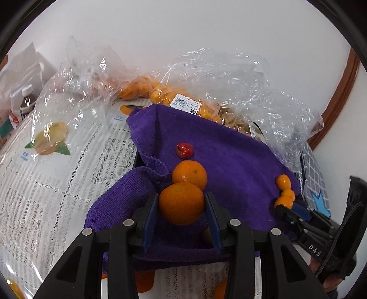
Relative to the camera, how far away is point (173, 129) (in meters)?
0.223

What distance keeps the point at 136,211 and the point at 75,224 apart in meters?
0.075

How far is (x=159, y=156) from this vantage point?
0.185 m

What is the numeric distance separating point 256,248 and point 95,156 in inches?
7.36

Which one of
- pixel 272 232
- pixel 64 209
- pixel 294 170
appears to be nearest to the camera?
pixel 272 232

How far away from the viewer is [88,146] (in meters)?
0.160

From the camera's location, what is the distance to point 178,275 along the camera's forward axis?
0.340ft

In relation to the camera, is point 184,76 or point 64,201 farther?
point 184,76

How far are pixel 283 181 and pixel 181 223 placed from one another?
247 millimetres

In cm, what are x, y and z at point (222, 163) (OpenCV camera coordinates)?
(6.8, 0.6, 23.0)

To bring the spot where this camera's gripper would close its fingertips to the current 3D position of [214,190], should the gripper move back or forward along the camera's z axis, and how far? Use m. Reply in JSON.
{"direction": "forward", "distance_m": 0.054}

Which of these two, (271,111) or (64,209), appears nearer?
(64,209)

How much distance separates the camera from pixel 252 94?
300 millimetres

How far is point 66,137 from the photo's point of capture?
0.151 metres

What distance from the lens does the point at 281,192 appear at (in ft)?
0.769

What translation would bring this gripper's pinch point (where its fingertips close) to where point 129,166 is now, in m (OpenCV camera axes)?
(-0.063, -0.027, 0.037)

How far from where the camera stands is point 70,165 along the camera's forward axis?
0.131 metres

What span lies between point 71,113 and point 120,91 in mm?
100

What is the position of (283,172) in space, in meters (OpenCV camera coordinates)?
(0.240, 0.032, 0.267)

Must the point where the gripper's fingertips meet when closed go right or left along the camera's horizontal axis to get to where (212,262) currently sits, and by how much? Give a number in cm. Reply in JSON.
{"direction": "right", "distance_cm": 3.5}

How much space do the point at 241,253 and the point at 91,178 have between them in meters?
0.156

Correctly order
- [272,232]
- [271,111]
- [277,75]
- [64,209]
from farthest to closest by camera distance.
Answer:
[277,75] → [271,111] → [64,209] → [272,232]

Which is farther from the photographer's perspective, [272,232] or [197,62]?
[197,62]

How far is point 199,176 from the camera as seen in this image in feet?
0.502

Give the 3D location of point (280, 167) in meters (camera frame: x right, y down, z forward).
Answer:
(0.230, 0.019, 0.271)

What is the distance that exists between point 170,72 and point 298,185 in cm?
38.7

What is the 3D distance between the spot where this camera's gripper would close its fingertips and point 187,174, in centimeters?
2.8
